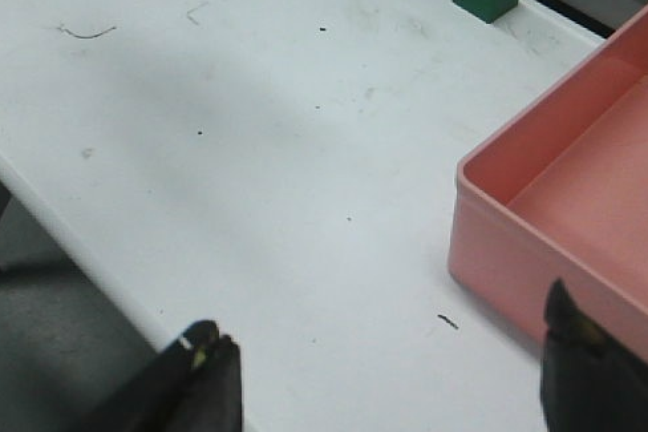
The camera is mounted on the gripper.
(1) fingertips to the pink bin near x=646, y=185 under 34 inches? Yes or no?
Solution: Yes
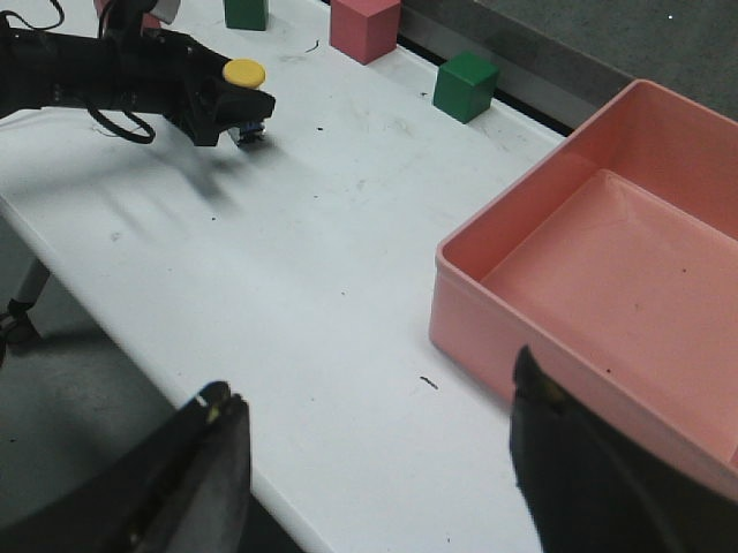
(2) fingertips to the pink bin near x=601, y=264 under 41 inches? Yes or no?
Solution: Yes
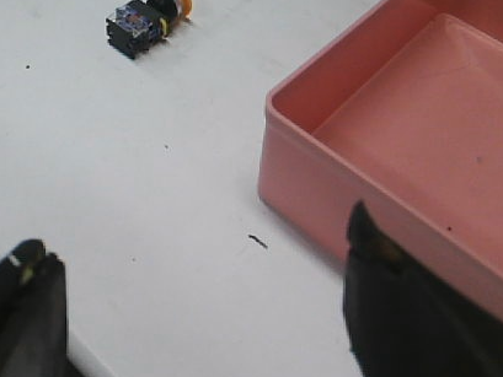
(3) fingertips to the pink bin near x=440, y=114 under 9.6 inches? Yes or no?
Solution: No
